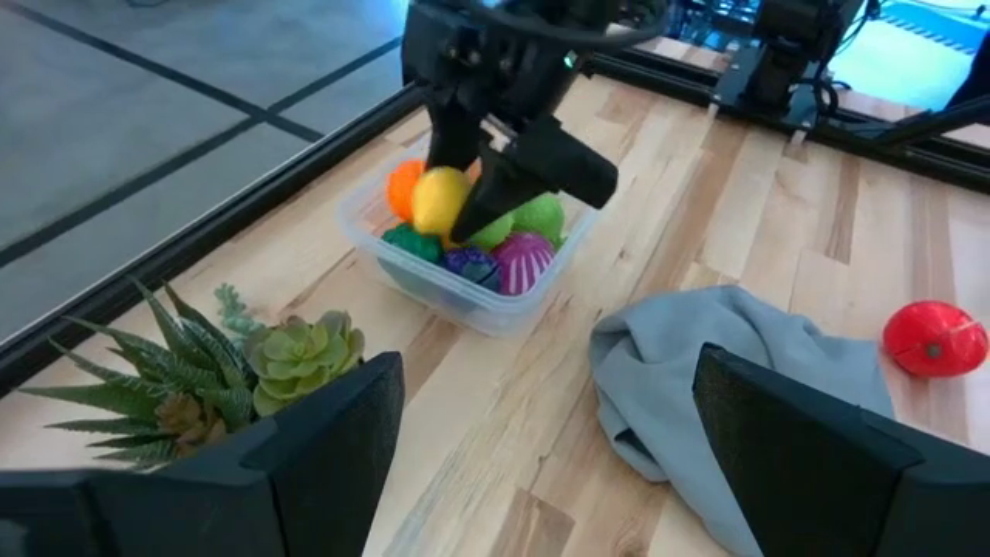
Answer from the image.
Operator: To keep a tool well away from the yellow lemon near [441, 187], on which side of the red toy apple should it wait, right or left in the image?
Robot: Right.
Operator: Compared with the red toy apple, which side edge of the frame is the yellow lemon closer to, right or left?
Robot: Left.
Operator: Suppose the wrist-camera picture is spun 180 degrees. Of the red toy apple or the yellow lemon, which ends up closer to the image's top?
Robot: The red toy apple.
